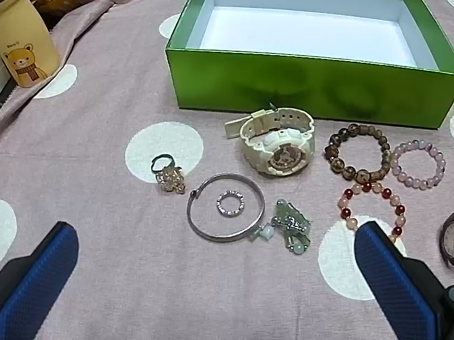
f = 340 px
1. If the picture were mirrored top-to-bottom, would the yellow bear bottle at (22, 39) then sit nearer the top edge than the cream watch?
No
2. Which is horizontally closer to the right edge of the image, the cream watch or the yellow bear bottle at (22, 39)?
The cream watch
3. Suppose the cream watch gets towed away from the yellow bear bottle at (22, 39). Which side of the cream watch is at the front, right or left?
Right
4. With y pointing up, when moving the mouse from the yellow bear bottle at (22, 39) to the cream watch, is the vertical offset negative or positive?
Negative
